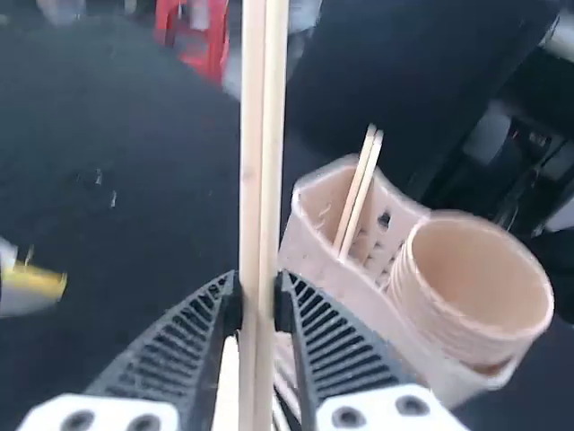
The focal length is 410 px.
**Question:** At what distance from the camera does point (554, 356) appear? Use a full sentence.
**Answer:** Point (554, 356) lies at roughly 390 mm from the camera.

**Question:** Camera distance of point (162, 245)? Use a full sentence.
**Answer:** The distance between the lens and point (162, 245) is 394 mm.

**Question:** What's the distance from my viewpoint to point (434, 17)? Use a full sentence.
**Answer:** The estimated depth of point (434, 17) from the camera is 590 mm.

